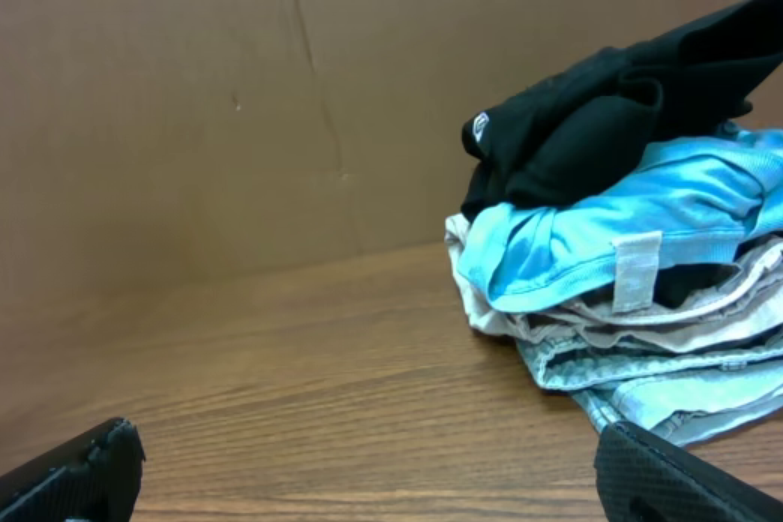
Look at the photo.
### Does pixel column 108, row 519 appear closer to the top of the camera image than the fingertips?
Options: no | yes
no

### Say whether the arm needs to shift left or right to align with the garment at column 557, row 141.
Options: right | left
right

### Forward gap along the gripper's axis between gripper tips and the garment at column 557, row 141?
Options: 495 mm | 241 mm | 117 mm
241 mm

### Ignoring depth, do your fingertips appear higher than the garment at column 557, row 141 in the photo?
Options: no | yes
no

